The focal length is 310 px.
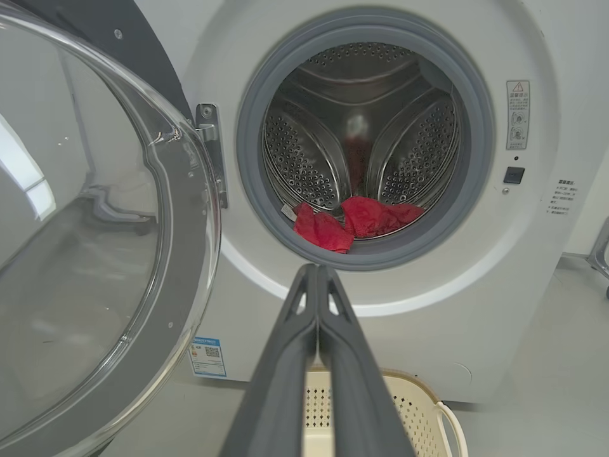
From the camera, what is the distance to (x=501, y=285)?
0.43 m

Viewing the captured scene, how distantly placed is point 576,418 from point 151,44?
0.90 metres

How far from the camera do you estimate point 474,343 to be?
48.9 cm

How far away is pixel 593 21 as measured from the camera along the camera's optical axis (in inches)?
11.46

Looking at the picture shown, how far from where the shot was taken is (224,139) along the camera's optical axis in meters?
0.40

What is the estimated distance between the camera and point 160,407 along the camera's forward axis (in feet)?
1.89

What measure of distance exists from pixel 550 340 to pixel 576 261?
0.49 metres

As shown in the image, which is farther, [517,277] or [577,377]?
[577,377]

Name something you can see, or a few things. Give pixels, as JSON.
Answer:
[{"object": "open door", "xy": [44, 241]}]

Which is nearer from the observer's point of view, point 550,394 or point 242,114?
point 242,114

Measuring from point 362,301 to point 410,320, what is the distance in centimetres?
8.4

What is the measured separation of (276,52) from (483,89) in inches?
9.47

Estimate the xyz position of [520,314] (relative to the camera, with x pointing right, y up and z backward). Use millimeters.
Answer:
(340, -135, -455)

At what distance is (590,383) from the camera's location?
1.870 ft

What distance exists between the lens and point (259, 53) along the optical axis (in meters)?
0.37

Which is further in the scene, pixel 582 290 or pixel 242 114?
pixel 582 290

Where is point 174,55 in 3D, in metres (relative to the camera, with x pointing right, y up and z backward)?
(-0.148, 0.196, -0.361)

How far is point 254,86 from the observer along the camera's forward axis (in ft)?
1.24
